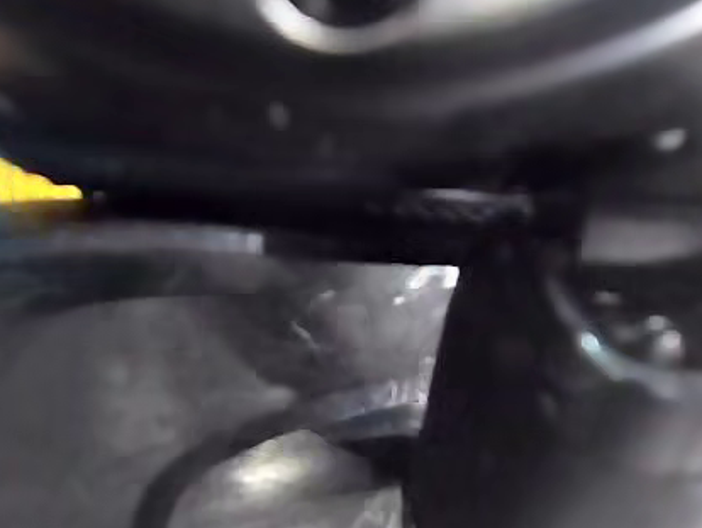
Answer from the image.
How far is the surface at (116, 202) from where the picture was taken?
Options: 3.9 centimetres | 11.1 centimetres | 6.6 centimetres
6.6 centimetres
If I'm looking through this camera, how far away is the surface at (68, 303)?
Options: 7.8 centimetres | 5.3 centimetres | 3.7 centimetres
7.8 centimetres
What's the camera's distance to the surface at (72, 150)?
Options: 3.0 centimetres | 6.0 centimetres
6.0 centimetres
